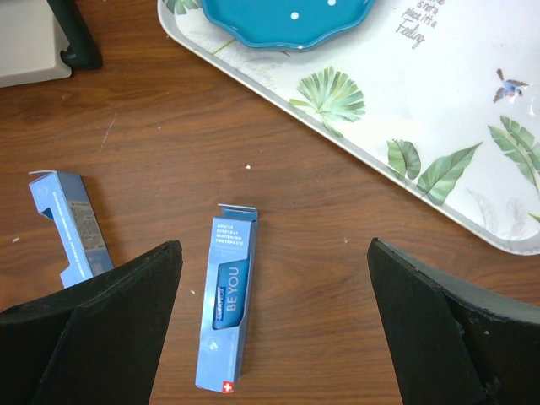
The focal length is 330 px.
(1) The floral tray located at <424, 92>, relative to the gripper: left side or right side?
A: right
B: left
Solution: A
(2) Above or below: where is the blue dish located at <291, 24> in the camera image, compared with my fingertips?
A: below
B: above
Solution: B
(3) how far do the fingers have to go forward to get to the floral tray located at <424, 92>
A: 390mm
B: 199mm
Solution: B
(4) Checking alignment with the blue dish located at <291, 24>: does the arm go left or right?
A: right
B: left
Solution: A
